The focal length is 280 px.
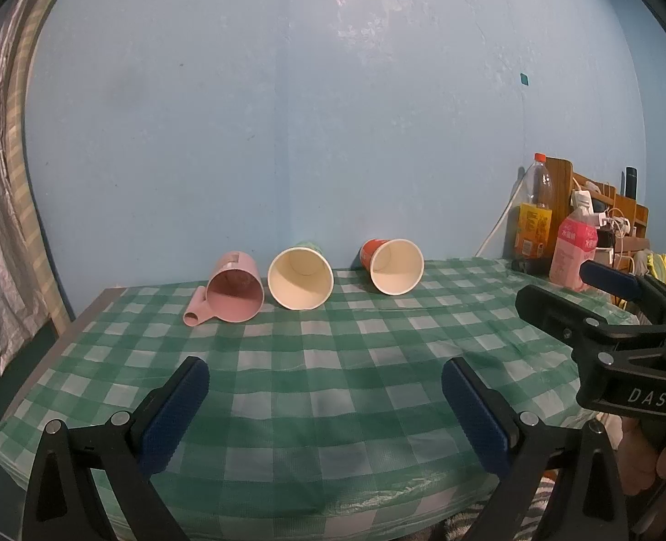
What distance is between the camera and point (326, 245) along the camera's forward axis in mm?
501

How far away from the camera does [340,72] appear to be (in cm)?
39.1

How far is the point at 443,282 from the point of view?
1.561 feet

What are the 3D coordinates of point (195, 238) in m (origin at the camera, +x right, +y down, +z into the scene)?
(-0.235, -0.056, 0.439)

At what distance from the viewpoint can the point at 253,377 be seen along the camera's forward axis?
250mm

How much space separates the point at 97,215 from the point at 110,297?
0.154 meters

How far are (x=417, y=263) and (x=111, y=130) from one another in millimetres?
574

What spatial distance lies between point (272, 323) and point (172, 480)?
22.9 cm

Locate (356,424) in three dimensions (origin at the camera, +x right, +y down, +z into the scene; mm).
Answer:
(19, 124, 202)

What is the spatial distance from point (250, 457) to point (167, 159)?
1.447 feet

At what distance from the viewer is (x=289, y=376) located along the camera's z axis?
0.254 metres

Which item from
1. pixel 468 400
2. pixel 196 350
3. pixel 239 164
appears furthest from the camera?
pixel 239 164

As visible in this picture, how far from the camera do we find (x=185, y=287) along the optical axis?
0.433 m

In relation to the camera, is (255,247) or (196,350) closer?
(196,350)

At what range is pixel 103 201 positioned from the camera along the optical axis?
36.7 cm

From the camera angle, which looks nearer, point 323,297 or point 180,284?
point 323,297

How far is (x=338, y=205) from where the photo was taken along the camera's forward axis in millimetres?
479

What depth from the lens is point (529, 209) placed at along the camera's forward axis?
1.679ft

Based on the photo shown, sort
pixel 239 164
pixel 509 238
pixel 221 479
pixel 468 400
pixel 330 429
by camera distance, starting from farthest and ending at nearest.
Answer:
pixel 509 238, pixel 239 164, pixel 330 429, pixel 221 479, pixel 468 400

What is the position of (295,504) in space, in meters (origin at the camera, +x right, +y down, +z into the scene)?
(-0.023, 0.151, 0.134)

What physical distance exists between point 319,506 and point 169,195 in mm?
469

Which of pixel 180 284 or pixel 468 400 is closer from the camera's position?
pixel 468 400

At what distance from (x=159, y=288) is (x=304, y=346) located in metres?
0.297
